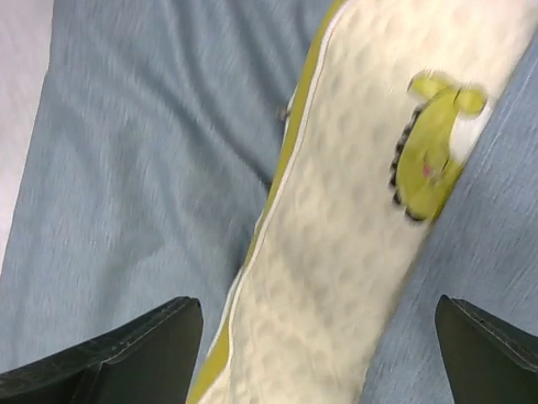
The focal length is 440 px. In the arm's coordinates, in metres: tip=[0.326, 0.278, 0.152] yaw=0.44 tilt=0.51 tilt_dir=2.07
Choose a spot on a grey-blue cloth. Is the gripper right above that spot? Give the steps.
Grey-blue cloth: pixel (149, 101)
Where the gripper would land: (323, 197)
Gap right in the image ≈ -0.109 m
Gap up in the image ≈ 0.059 m
Image right, in the arm's axes = (cos(yaw), sin(yaw)) = (cos(0.44), sin(0.44)) = (0.905, 0.426)
Image up, in the arm's axes = (-sin(yaw), cos(yaw)) = (-0.426, 0.905)
Move = gap right * image right + gap up * image up = -0.109 * (0.905, 0.426) + 0.059 * (-0.426, 0.905) = (-0.124, 0.007) m
Target = tip + move = (0.326, 0.278) + (-0.124, 0.007) = (0.202, 0.285) m
Distance to move = sqrt((-0.124)^2 + 0.007^2) = 0.124 m
Lined up (within 0.02 m)? 0.124 >= 0.02, so no
